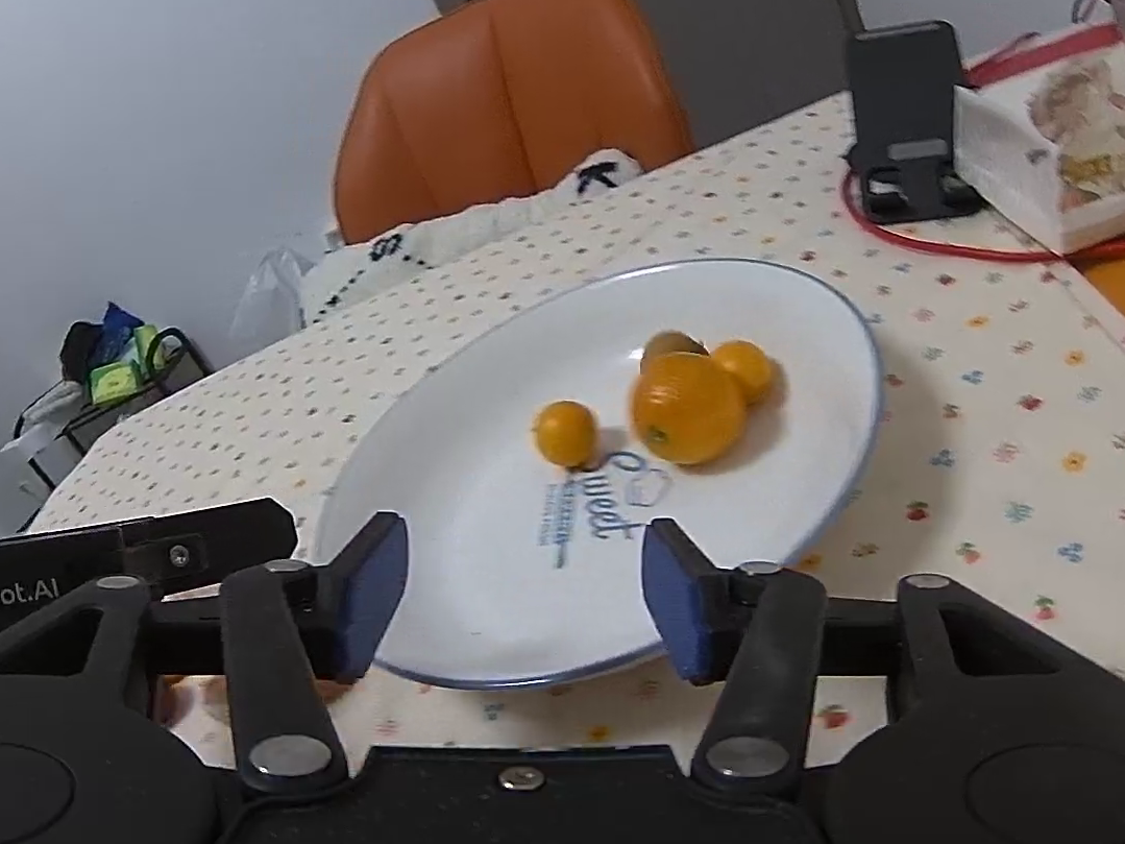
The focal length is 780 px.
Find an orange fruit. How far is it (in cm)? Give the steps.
Position in the image: (686, 403)
Edge pixels: (631, 408), (746, 408)
Span in pixels = 746 − 631 = 115 px
True span ≈ 3.9 cm
Distance from the camera = focal length × true span ÷ span in pixels = 780 × 3.9 ÷ 115 = 26.5 cm
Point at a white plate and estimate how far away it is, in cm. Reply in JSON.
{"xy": [524, 592], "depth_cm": 25.5}
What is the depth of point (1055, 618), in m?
0.156
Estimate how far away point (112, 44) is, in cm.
161.5
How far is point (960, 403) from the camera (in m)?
0.234
